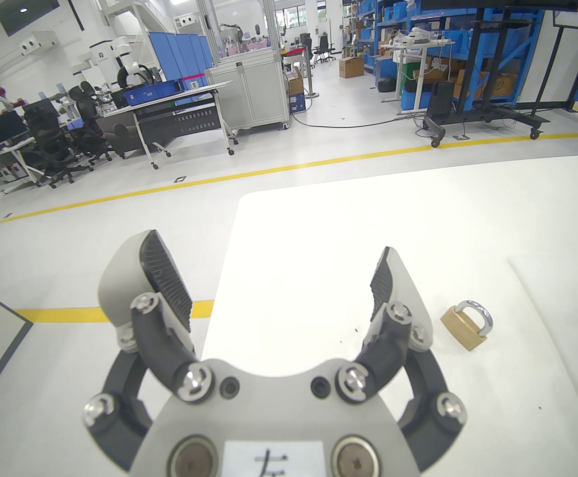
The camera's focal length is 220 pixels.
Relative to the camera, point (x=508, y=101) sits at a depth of 2.129 m.
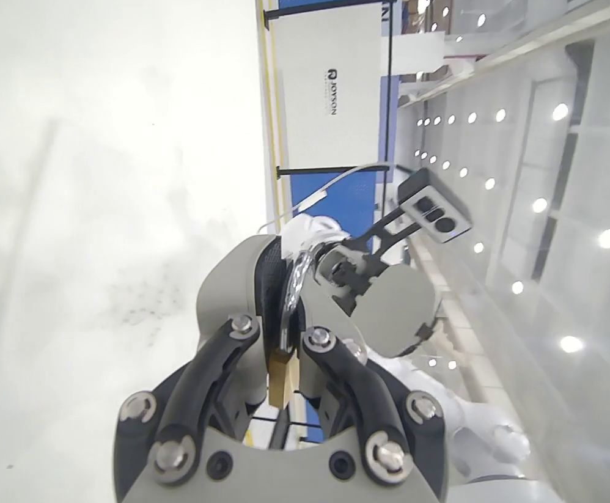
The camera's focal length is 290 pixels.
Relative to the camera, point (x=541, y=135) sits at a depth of 4.749 m.
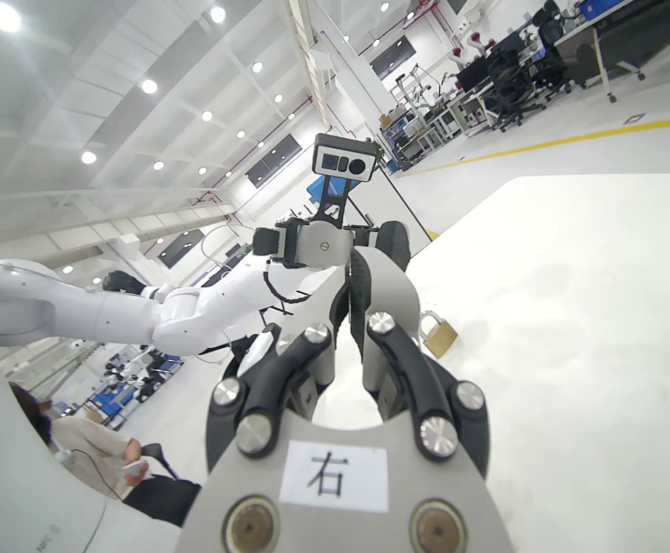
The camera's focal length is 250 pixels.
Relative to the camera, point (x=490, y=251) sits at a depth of 0.433 m.
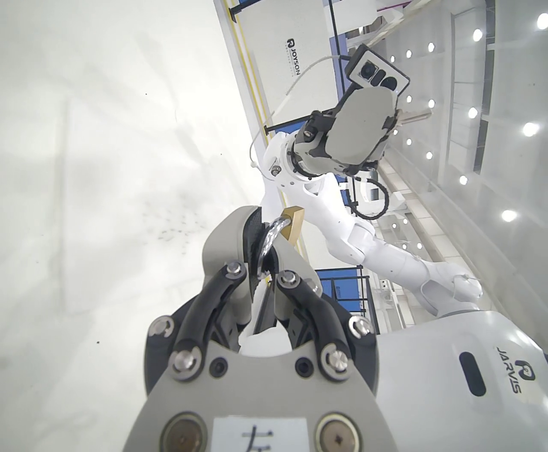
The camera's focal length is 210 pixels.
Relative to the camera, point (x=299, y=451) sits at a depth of 0.044 m.
